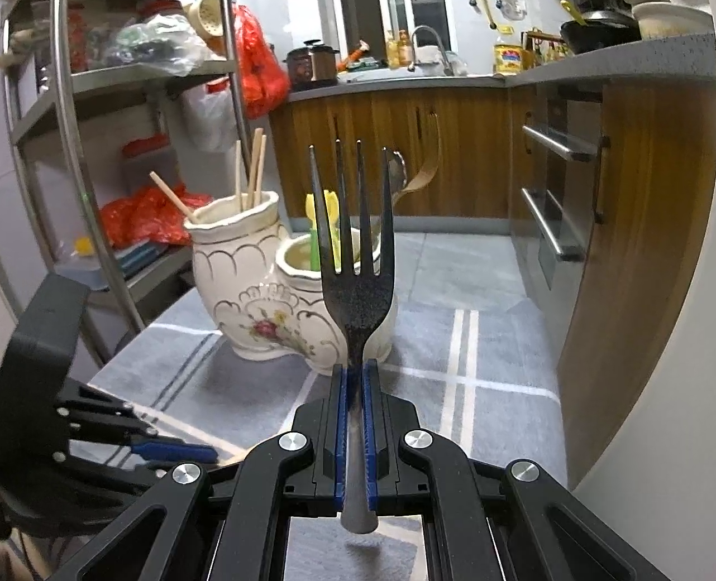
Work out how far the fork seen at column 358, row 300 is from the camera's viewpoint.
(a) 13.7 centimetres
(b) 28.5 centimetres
a
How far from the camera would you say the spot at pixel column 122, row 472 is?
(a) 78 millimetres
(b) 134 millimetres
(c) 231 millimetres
b
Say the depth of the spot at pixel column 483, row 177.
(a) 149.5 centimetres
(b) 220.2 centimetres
a
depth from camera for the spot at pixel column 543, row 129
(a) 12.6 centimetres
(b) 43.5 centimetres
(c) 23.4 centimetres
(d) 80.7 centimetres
d
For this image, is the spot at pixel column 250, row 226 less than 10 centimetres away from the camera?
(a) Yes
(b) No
b
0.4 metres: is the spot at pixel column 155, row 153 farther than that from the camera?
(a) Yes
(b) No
a
